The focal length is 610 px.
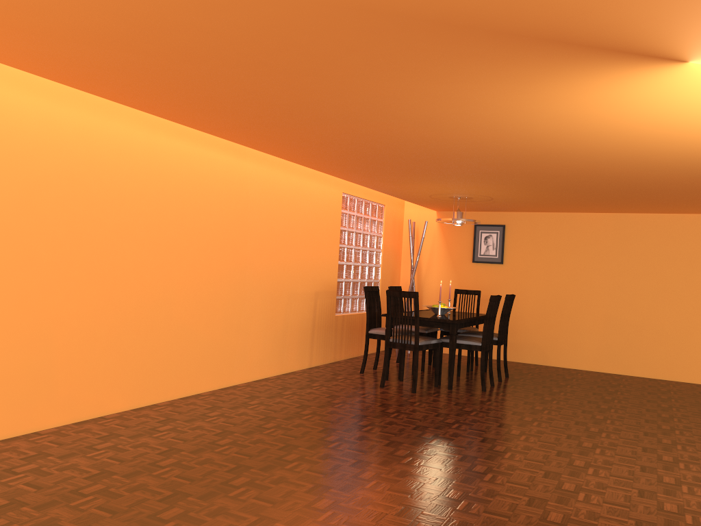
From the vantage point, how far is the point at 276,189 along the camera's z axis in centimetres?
507

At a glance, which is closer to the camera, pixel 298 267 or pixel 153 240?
pixel 153 240

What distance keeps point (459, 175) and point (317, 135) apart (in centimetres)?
153

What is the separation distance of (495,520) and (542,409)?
2272 mm

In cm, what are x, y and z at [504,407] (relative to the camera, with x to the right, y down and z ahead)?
(114, 106, 448)

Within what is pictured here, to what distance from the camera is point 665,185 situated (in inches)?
180

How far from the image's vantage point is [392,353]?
23.0 ft

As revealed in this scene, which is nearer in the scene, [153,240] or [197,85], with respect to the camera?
[197,85]

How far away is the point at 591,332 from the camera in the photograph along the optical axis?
6.58 meters

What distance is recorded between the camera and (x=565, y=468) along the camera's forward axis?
310cm

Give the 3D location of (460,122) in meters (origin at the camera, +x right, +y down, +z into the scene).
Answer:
(0.55, -0.70, 3.04)

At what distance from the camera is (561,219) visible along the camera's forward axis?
6765mm

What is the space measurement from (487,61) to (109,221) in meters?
2.41

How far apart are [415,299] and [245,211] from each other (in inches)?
59.1

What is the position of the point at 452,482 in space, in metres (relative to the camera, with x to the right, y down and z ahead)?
(0.47, 1.01, 2.79)

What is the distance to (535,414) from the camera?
430cm

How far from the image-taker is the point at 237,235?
463 cm

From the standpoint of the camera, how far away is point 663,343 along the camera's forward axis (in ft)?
20.6

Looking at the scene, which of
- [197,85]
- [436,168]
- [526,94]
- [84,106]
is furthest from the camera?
[436,168]

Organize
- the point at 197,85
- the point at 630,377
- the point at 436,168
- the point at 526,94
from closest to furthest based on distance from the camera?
1. the point at 526,94
2. the point at 197,85
3. the point at 436,168
4. the point at 630,377

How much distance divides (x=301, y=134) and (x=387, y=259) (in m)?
3.84

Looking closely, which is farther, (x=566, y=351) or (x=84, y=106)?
(x=566, y=351)

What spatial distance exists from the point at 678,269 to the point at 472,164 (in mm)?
3349
